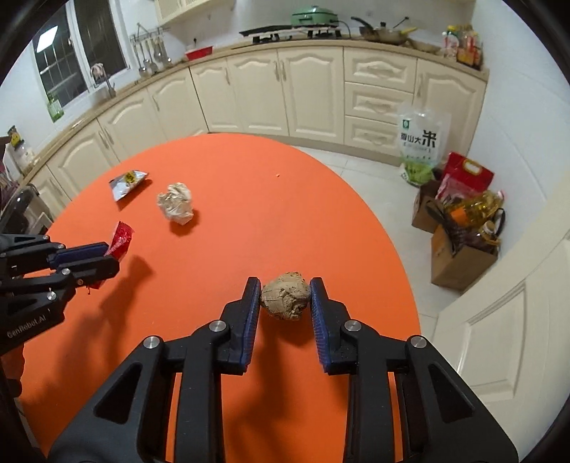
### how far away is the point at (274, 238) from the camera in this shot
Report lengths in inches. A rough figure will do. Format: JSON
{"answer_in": 6}

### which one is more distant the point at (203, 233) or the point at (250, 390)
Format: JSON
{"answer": "point at (203, 233)"}

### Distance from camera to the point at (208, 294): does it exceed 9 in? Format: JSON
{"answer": false}

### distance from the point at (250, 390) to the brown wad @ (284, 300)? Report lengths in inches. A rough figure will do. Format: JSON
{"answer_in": 2}

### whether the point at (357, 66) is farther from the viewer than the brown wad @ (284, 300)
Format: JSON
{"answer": true}

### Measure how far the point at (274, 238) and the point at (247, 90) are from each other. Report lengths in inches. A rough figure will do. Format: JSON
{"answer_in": 60}

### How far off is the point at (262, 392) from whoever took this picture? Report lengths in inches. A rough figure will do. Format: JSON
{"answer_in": 4}

